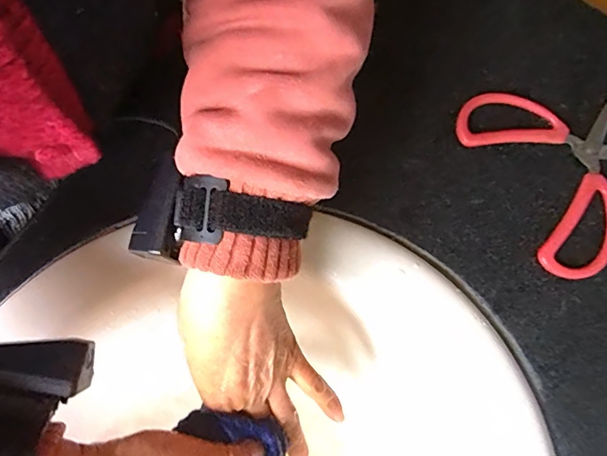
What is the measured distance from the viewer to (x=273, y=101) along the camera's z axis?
22.5 centimetres

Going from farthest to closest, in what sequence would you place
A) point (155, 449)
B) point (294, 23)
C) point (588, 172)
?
point (588, 172) → point (155, 449) → point (294, 23)

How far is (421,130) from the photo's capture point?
1.288ft

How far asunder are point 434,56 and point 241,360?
0.30m

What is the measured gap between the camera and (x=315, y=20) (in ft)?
0.73

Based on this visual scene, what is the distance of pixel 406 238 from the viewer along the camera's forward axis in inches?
14.21

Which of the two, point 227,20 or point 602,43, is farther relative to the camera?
point 602,43

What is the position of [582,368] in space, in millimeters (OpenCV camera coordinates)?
(200, 102, 351)

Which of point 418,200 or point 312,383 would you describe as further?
point 418,200

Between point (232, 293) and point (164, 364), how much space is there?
0.26 m

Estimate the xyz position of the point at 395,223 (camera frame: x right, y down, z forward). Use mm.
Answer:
(70, -3, 367)

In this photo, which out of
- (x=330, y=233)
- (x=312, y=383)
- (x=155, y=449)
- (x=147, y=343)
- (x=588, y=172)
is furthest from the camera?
(x=147, y=343)

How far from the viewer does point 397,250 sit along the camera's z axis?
0.35 meters

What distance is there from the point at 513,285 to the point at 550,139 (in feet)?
0.40

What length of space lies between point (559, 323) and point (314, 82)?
264mm

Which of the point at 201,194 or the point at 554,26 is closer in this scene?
the point at 201,194

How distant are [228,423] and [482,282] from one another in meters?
0.21

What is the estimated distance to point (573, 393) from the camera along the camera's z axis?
345mm

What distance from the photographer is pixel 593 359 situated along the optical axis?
0.35m

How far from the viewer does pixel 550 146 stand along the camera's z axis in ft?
1.26

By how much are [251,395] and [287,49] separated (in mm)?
193

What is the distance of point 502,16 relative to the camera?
1.367 ft

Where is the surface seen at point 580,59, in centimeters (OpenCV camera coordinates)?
(22.7, -13.9, 41.1)
